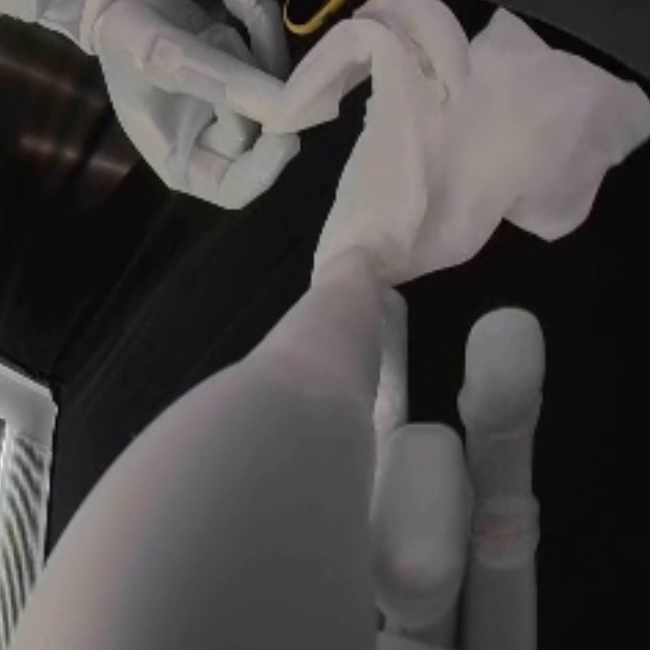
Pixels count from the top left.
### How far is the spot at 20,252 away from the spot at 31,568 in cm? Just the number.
82.0

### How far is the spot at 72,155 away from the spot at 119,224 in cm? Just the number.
21.5

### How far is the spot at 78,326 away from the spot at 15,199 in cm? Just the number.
41.9

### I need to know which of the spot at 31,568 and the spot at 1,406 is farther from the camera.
spot at 1,406

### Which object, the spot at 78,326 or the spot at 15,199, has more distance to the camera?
spot at 78,326

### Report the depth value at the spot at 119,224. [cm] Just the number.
99.2

